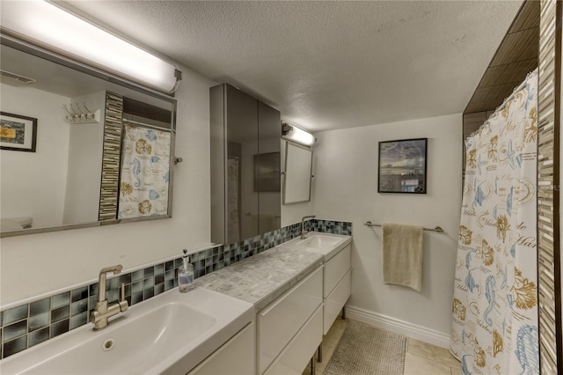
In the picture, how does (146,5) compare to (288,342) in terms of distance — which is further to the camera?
(288,342)

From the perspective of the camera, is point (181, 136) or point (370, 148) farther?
point (370, 148)

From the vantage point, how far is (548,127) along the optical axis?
55cm

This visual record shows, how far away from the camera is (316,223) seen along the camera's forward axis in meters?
2.83

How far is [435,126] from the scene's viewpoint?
7.11 ft

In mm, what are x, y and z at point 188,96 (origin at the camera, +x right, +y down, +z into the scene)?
(-573, -562, 1348)

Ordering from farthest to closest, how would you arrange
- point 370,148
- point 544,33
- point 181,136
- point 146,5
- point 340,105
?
point 370,148
point 340,105
point 181,136
point 146,5
point 544,33

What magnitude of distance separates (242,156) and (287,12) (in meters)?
0.87

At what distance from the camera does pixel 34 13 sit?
30.1 inches

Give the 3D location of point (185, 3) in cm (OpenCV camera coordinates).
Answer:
(-37, -71, 85)

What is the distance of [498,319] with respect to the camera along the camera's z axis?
1.06m

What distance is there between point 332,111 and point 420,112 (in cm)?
83

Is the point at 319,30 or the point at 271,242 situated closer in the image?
the point at 319,30

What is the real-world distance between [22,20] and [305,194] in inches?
90.5

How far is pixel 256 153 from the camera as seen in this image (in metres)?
1.69

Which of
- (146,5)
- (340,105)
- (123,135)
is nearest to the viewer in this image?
(146,5)

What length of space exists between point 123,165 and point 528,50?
2062 millimetres

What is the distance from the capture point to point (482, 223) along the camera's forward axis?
139cm

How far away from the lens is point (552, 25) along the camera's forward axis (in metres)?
0.53

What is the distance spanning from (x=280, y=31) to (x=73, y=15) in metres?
0.81

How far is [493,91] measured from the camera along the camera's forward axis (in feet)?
5.10

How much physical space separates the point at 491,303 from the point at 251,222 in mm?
1472

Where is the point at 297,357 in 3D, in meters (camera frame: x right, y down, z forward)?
(0.11, 1.14, 1.46)
